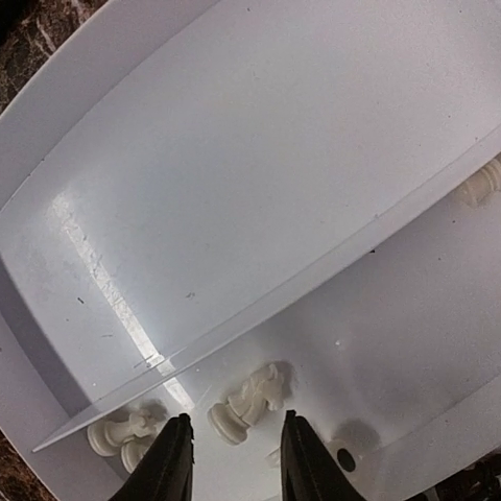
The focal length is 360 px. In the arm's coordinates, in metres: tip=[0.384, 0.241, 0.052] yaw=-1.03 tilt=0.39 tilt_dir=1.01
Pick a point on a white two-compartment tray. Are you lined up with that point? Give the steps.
White two-compartment tray: at (205, 157)
Where the gripper would land: (253, 383)
Gap right in the picture: about -0.017 m
Gap up in the picture: about 0.081 m
Picture right, in the arm's axes = (cos(yaw), sin(yaw)) = (cos(-1.03), sin(-1.03)) = (0.515, -0.857)
Picture up, in the arm's axes = (-sin(yaw), cos(yaw)) = (0.857, 0.515)
Move = gap right * picture right + gap up * picture up = -0.017 * (0.515, -0.857) + 0.081 * (0.857, 0.515) = (0.061, 0.056) m
New position = tip + move = (0.384, 0.241) + (0.061, 0.056) = (0.445, 0.297) m
Length of the move = sqrt(0.061^2 + 0.056^2) = 0.083 m
Lined up (within 0.02 m)? 0.083 >= 0.02, so no
